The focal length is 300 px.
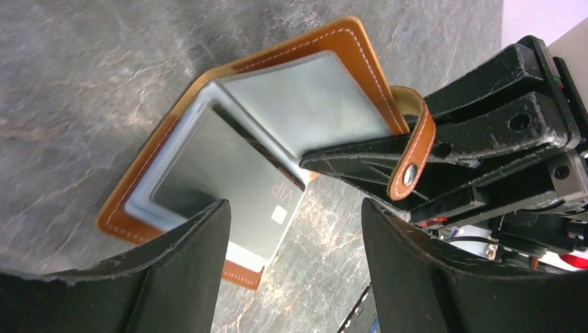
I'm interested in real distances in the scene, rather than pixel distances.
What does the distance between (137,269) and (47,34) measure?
92 mm

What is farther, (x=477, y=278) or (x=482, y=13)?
(x=482, y=13)

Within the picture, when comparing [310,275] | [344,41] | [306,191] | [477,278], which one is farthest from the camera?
[310,275]

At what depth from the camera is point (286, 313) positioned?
0.755 ft

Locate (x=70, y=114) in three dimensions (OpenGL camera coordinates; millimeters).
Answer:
(-86, 20, -112)

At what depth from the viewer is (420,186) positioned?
177 mm

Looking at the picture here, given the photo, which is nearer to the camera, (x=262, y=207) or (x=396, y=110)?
(x=396, y=110)

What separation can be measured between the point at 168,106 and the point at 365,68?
8.9 cm

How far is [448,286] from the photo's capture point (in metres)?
0.062

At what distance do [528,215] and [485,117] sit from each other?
28.1cm

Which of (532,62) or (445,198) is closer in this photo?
(532,62)

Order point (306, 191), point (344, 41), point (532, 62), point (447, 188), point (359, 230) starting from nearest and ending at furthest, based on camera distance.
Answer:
1. point (344, 41)
2. point (532, 62)
3. point (447, 188)
4. point (306, 191)
5. point (359, 230)

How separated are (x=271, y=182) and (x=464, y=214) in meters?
0.113

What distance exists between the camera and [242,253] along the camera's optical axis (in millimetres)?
165

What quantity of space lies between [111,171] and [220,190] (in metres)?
0.050

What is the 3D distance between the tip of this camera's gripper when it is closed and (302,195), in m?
0.056

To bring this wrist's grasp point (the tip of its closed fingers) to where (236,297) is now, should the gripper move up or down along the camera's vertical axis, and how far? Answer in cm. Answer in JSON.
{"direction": "down", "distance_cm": 6.4}

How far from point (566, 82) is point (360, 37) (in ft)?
0.330

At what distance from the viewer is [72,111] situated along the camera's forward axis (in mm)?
112

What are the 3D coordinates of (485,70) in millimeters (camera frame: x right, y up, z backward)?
(88, 46, -141)

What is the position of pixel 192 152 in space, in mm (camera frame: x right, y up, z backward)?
(-51, 7, -143)

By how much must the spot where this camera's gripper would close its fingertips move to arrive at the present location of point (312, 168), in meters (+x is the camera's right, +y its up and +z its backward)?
(0.010, 0.018, -0.037)

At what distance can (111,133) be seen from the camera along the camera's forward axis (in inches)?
4.82

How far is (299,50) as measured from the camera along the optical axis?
0.116 meters

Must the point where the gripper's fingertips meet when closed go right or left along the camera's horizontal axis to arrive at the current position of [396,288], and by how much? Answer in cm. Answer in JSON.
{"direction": "right", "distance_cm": 3.3}

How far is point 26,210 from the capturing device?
4.26 inches

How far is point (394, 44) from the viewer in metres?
0.262
